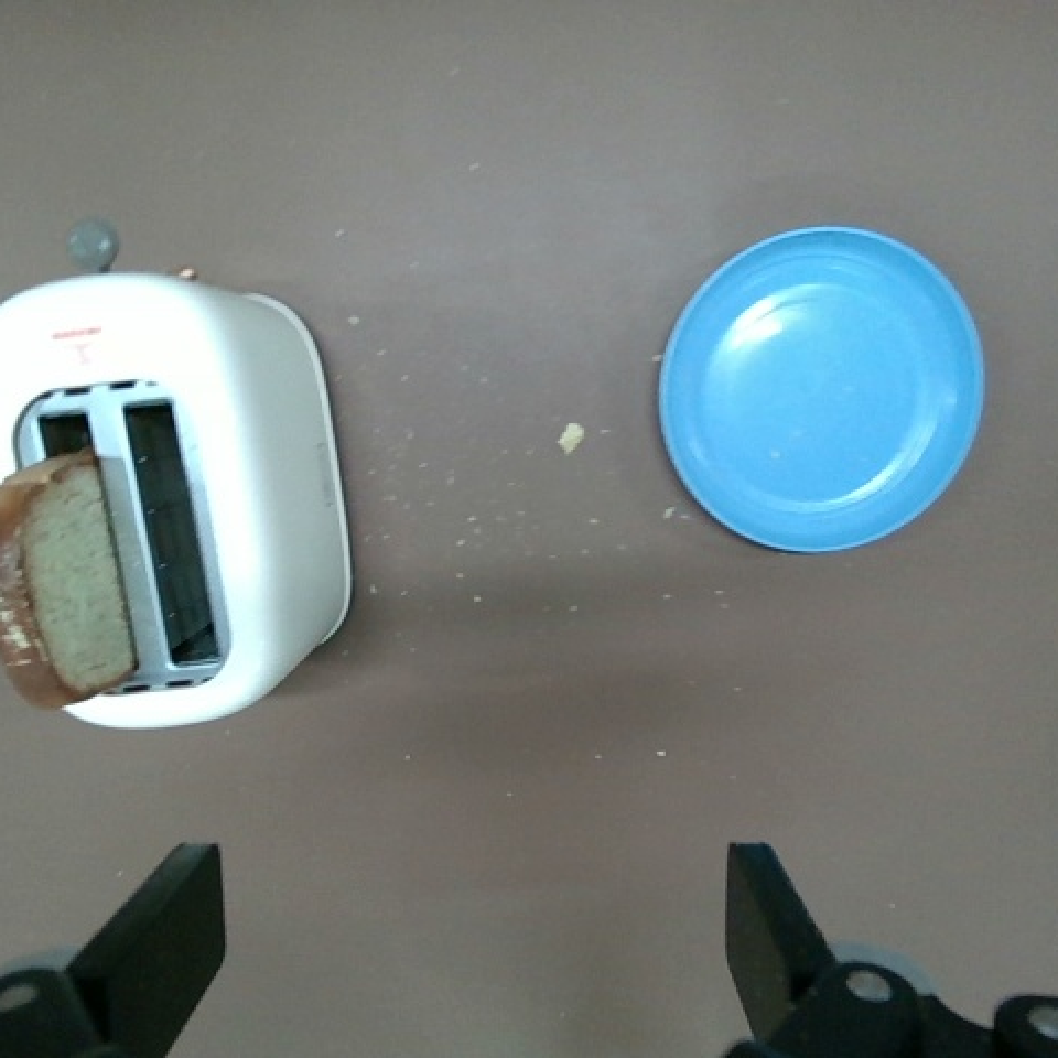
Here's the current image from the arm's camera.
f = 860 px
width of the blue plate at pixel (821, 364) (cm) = 20
